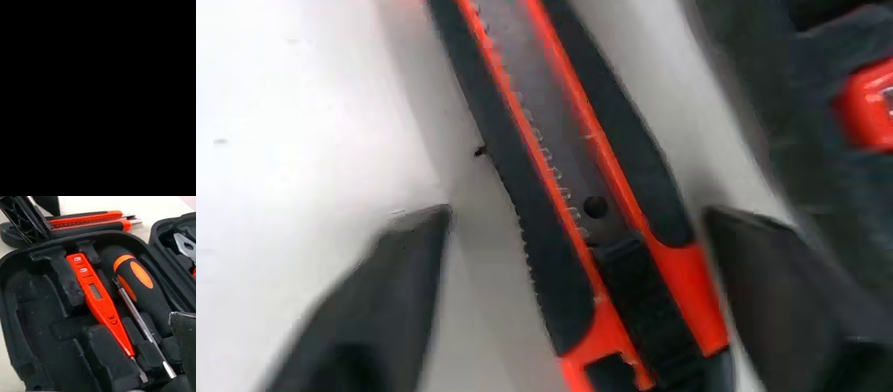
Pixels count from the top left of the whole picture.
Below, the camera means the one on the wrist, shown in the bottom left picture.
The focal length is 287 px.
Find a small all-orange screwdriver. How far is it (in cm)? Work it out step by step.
Position in the image: (95, 295)
Opposite edges: (92, 313), (113, 302)
Span in pixels = √((113 - 92)² + (313 - 302)²) = 24 px
Actual span ≈ 1.9 cm
Depth = focal length · actual span / span in pixels = 287 · 1.9 / 24 = 22.7 cm
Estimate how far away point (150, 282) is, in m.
0.23
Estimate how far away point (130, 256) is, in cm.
25.2
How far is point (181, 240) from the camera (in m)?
0.27
